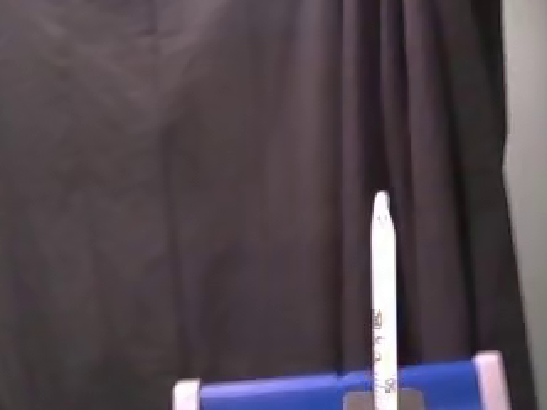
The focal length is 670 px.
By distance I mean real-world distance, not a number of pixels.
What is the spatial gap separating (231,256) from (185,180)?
17.4 cm

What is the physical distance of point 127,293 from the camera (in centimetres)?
136.8

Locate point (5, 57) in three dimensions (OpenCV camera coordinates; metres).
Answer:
(-0.564, -0.314, 1.451)

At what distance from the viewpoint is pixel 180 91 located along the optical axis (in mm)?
1325

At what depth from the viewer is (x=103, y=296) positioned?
1382 millimetres

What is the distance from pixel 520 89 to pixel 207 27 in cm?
65.3

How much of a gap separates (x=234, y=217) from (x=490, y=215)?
54.8 cm

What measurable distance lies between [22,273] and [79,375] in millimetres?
243

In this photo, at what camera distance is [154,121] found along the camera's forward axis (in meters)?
1.34

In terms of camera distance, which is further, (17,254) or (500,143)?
(17,254)

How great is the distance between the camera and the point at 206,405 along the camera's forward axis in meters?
0.61

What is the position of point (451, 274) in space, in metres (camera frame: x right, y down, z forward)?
(0.252, 0.098, 0.920)

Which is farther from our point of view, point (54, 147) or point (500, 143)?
point (54, 147)

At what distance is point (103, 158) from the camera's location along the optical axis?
1376 mm

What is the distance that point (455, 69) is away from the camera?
3.075ft

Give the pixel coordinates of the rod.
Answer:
[382,281]

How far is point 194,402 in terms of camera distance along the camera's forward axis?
1.980 ft
